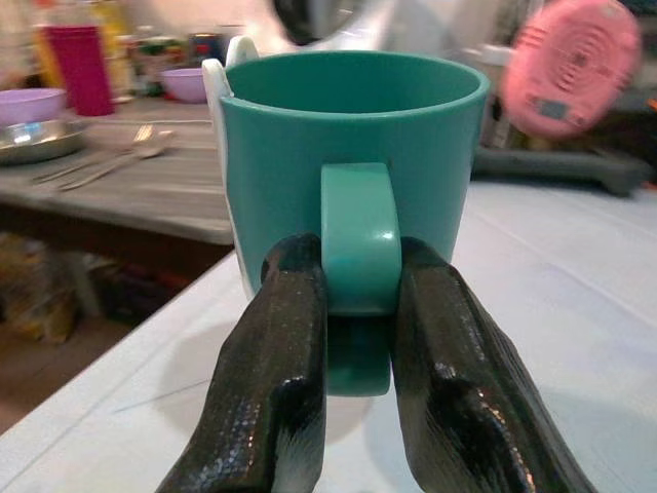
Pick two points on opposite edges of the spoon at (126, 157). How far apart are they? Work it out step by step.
Real size ≈ 17.0 cm
Endpoints: (57, 189), (172, 137)
Size in pixels = √((172 - 57)² + (189 - 137)²) = 126 px
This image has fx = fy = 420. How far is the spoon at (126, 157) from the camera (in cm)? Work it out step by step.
Distance = focal length · real size / size in pixels = 420 · 17.0 / 126 = 56.7 cm
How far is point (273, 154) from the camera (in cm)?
10.0
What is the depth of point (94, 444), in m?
0.180
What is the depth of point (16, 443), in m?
0.180
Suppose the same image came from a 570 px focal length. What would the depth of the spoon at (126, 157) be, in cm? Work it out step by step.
Distance = focal length · real size / size in pixels = 570 · 17.0 / 126 = 76.9 cm
